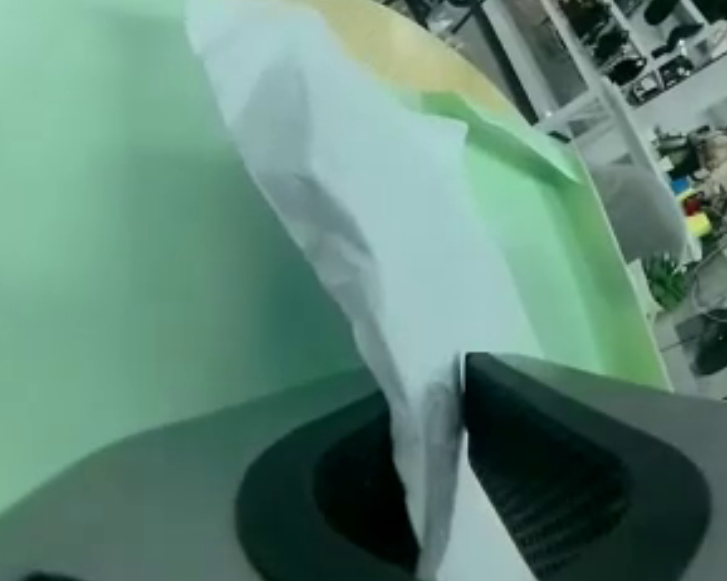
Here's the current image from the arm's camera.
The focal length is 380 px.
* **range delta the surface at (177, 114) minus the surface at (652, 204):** -56.3 centimetres
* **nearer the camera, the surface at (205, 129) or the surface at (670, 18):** the surface at (205, 129)
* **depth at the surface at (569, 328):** 29.4 centimetres
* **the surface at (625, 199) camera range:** 73.1 centimetres
